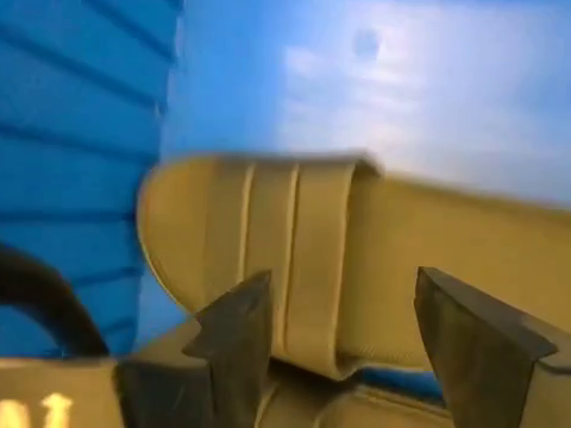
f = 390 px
(1) Which one is more distant from the lens: the surface at 18,114 or the surface at 136,200?
Solution: The surface at 136,200.
(2) In this picture, how far from the camera is the surface at 102,327?
Solution: 20.6cm.
(3) Quick one: the surface at 288,379 nearer the lens than the surface at 359,57?
Solution: Yes.
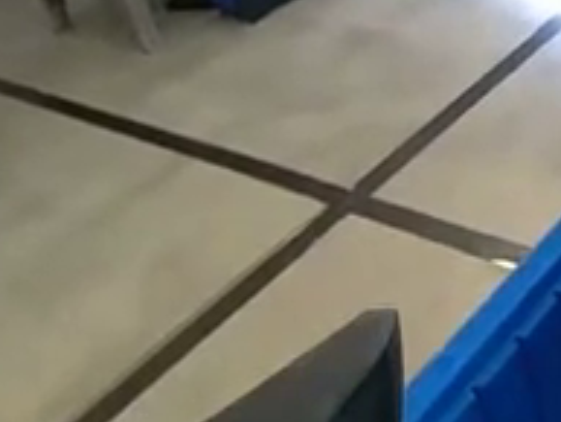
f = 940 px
(4) In this picture, how far from the camera is the surface at 42,240?
Solution: 267.3cm.
(5) Quick one: the surface at 202,269 nearer the lens than the surface at 451,327?
Solution: No.
